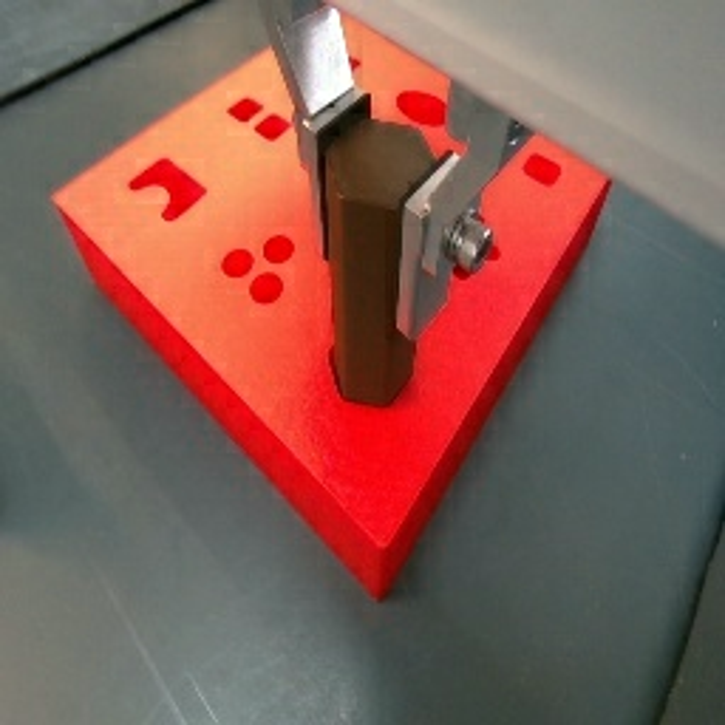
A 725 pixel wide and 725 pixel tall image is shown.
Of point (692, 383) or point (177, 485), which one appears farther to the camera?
point (692, 383)

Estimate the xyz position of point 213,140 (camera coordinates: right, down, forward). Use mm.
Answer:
(-84, -100, 264)

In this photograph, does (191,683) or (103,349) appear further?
(103,349)

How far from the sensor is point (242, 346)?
0.632 ft

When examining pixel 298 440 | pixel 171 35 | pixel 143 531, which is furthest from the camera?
pixel 171 35

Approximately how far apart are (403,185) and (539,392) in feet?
0.480

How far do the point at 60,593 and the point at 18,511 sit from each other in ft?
0.142

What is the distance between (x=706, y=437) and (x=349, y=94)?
0.737 feet

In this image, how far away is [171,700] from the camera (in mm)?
176

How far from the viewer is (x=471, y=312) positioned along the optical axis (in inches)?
8.01

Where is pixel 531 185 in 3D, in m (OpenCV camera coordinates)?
(0.098, -0.074, 0.244)

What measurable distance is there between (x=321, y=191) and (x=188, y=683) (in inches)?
6.13

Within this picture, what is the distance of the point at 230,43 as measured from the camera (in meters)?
0.421

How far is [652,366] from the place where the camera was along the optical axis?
0.815ft

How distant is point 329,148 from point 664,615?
0.658ft

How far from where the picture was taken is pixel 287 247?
0.222 metres

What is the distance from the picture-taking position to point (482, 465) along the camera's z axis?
8.72 inches

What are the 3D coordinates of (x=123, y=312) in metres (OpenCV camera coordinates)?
(-0.138, -0.022, 0.263)

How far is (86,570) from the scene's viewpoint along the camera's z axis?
0.199 metres

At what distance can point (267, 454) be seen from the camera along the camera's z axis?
7.78 inches

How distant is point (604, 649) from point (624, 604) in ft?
0.062

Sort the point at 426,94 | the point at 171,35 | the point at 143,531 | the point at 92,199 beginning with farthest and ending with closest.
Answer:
1. the point at 171,35
2. the point at 426,94
3. the point at 92,199
4. the point at 143,531

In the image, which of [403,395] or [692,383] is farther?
[692,383]
